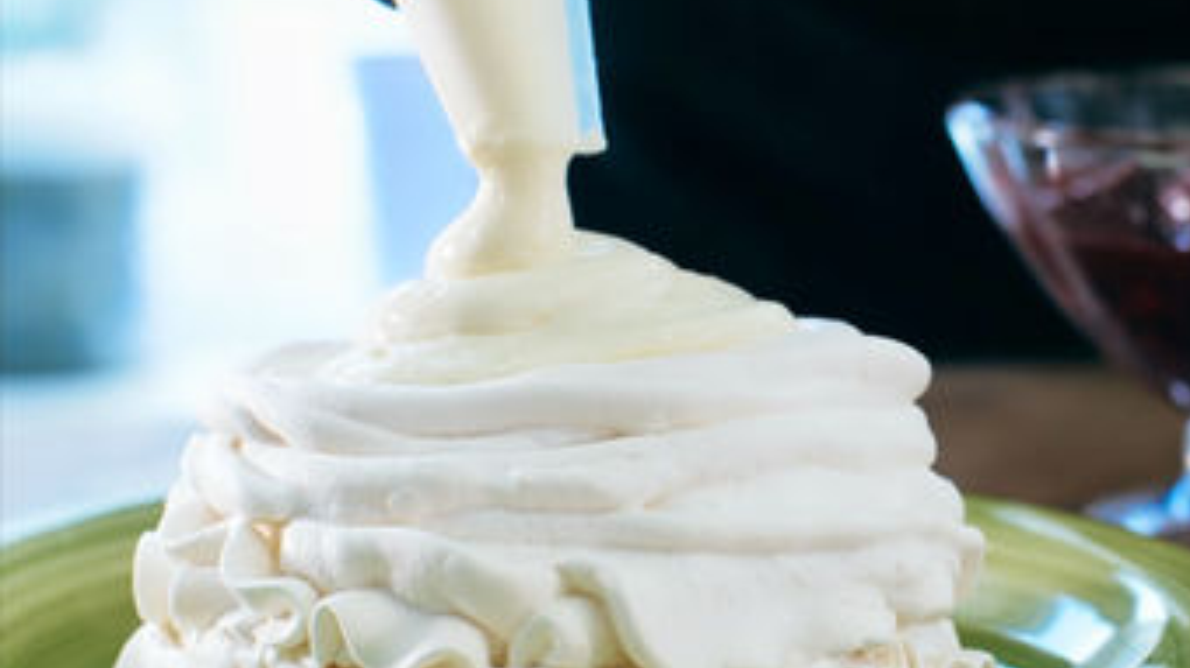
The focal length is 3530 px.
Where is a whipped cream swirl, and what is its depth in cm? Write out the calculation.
Pixel: (561, 550)
Edges: (134, 578), (974, 529)
Span in pixels = √((974 - 134)² + (578 - 529)²) = 841 px
Real span ≈ 11.1 cm
Distance = focal length · real span / span in pixels = 3530 · 11.1 / 841 = 46.6 cm
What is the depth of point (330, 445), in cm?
46.9
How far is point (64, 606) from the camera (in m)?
0.52
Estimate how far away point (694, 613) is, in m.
0.46
